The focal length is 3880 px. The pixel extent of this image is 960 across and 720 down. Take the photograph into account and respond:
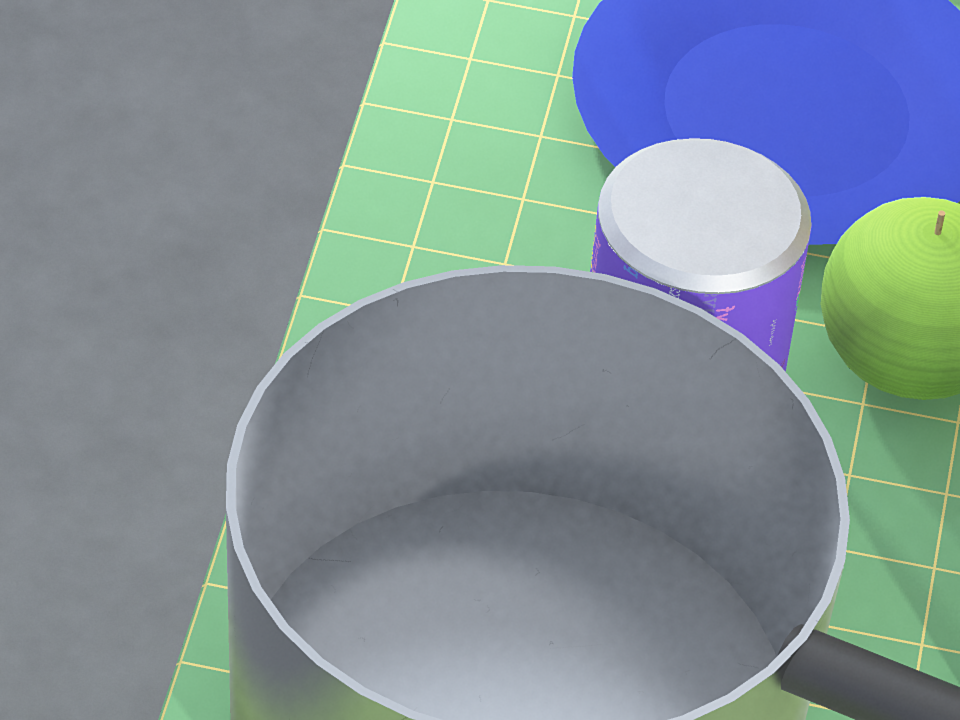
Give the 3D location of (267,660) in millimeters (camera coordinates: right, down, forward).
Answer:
(-67, 95, 1223)

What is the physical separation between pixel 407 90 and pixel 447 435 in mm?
213

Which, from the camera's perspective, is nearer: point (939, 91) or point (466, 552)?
point (466, 552)

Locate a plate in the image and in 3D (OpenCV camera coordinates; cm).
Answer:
(786, 91), at (12.1, -10.6, 153.4)

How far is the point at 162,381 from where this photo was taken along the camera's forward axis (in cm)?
261.4

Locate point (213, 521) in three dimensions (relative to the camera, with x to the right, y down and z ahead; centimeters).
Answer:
(-17.4, 10.5, 253.5)

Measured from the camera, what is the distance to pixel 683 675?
133.7cm

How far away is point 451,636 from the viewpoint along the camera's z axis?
1.34m

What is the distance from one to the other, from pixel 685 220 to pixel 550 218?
0.16 metres

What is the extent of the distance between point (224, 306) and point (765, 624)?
4.425 feet

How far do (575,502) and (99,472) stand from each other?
3.955 feet

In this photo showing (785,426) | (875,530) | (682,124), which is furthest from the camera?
(682,124)

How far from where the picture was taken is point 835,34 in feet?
5.11

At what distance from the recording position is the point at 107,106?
109.70 inches

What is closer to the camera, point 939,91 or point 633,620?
point 633,620

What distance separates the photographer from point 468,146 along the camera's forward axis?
1.51 m

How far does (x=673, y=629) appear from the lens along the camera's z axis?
135.0cm

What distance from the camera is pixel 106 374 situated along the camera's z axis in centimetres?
261.5
